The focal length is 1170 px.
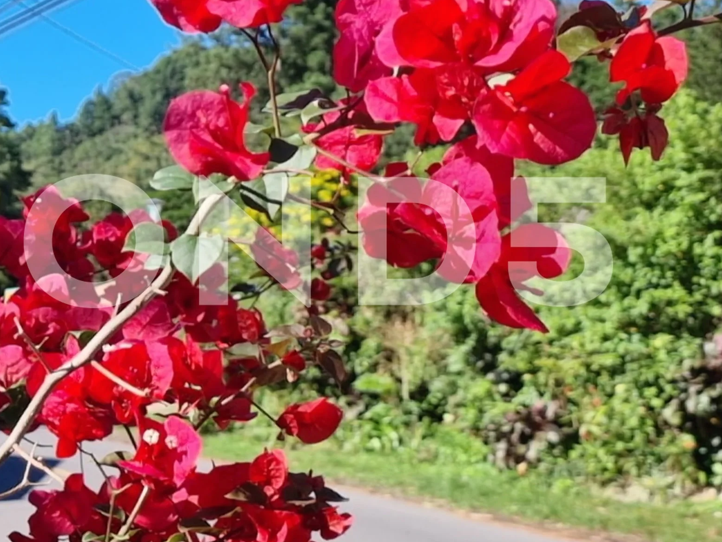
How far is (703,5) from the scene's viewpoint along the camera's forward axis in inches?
41.2

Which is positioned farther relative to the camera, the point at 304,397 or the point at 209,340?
the point at 304,397

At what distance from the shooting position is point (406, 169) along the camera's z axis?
1.02 metres

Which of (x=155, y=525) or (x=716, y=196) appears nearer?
(x=155, y=525)

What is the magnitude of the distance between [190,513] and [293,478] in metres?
0.11

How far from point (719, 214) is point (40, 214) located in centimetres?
905

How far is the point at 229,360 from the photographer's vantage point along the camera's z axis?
115 cm

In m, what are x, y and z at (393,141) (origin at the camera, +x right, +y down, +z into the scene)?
(0.46, -1.91, 17.30)

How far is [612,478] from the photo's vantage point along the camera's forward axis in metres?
9.56

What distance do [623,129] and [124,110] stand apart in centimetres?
5580

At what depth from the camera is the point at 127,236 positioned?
1059mm

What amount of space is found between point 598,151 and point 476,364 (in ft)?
7.57

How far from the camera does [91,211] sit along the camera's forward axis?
1585 mm

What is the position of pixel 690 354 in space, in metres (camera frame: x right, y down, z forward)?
(2.51, 0.63, 9.32)

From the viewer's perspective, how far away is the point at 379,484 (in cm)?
991

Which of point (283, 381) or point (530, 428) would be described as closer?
point (283, 381)

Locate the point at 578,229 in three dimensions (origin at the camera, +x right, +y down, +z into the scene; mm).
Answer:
(239, -47, 1332)

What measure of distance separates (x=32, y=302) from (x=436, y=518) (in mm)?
7380

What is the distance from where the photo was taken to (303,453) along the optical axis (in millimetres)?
10669

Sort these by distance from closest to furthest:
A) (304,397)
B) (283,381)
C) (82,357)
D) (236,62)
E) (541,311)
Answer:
1. (82,357)
2. (283,381)
3. (541,311)
4. (304,397)
5. (236,62)

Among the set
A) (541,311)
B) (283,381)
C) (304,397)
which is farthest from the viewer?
(304,397)

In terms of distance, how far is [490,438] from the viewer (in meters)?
10.9

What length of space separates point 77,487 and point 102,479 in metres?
0.15
